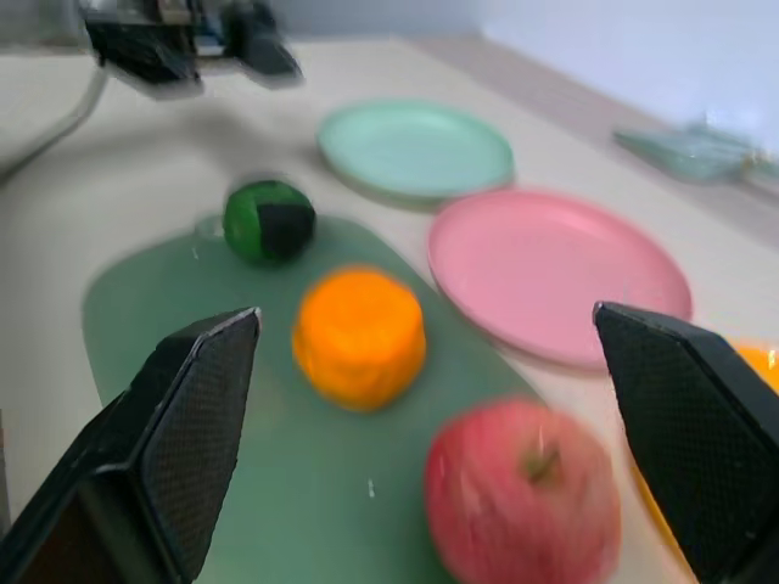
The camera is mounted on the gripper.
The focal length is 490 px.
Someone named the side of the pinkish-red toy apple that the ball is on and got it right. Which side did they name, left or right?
left

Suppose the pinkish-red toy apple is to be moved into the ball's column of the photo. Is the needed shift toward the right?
no

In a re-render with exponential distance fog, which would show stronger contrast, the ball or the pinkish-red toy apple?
the pinkish-red toy apple

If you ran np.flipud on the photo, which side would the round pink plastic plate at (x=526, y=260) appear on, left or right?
right

